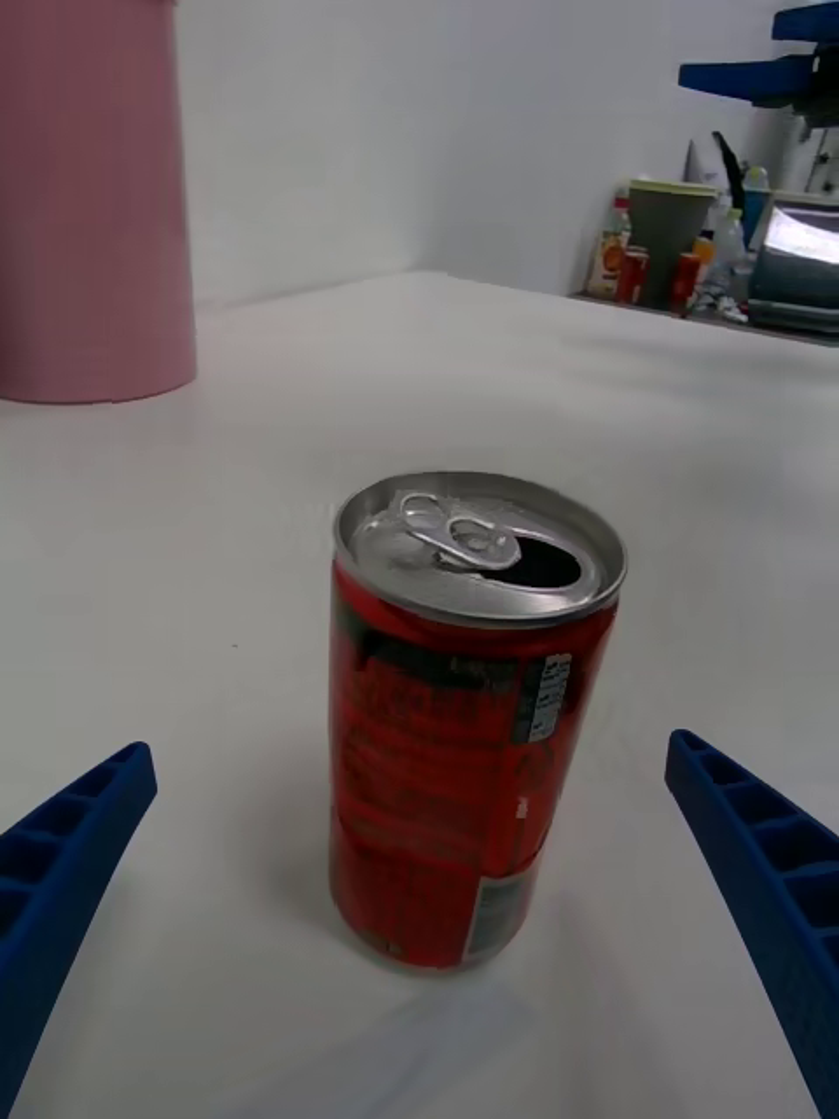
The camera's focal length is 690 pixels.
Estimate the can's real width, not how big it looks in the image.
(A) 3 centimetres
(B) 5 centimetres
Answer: (B) 5 centimetres
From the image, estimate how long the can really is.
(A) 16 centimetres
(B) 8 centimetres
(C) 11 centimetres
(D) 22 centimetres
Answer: (C) 11 centimetres
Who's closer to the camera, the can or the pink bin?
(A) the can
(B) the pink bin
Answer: (A) the can
